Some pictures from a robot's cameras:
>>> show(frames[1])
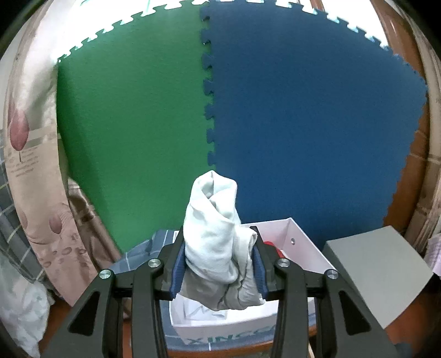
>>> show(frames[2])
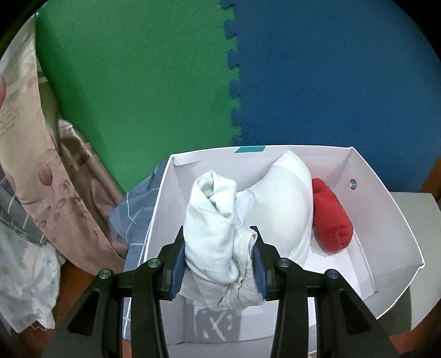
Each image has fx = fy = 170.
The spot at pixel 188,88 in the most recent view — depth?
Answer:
Roughly 35cm.
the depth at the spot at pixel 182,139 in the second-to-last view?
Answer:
Roughly 50cm.
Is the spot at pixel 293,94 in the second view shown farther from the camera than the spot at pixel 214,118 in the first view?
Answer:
No.
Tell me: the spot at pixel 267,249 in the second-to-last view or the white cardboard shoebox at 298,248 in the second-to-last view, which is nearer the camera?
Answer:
The spot at pixel 267,249 in the second-to-last view.
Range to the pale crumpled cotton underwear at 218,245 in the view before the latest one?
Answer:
Roughly 9cm.
